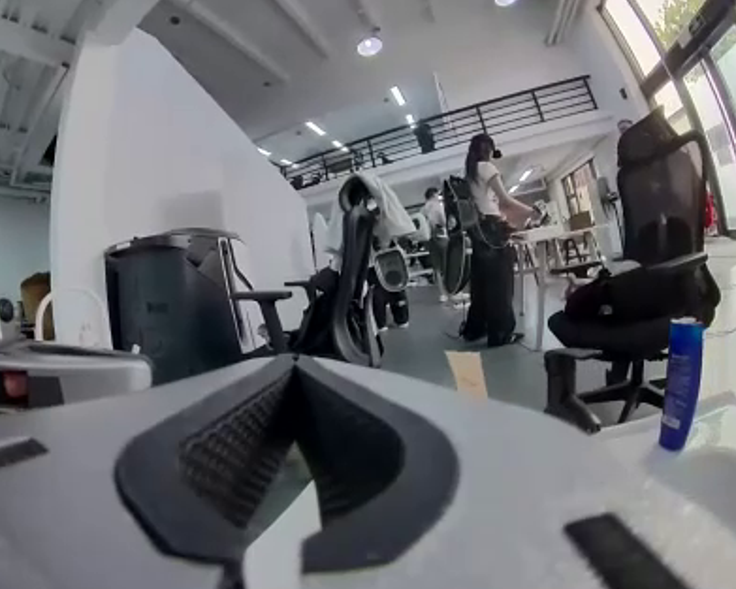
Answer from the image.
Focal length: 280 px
Q: What is the distance between the camera and point (475, 98)?
A. 3.3 m B. 2.2 m C. 1.5 m D. 4.9 m
A: D
Q: Depth of point (153, 256) from the viewer?
A. 1.0 m B. 0.6 m
A: A
Q: what is distance of point (96, 211) to the camera
A. 1.0 m B. 0.4 m
A: A
Q: What is the distance between the camera and point (360, 147)?
A. 2.0 m B. 6.1 m C. 3.5 m D. 10.8 m
A: B
